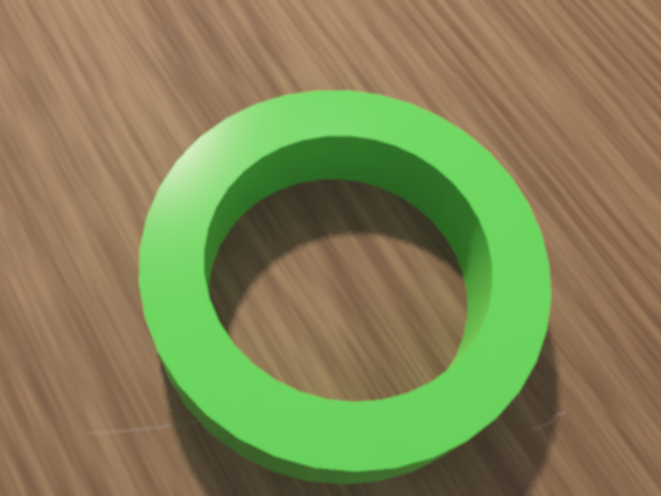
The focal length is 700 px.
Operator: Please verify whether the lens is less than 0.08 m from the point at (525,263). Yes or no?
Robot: no
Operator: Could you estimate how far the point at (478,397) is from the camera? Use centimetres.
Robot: 17.0 cm
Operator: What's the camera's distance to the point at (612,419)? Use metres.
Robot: 0.197 m
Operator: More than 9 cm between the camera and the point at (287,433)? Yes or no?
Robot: yes
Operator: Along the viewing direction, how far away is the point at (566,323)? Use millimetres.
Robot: 208 mm
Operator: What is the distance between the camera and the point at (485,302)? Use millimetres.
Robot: 187 mm
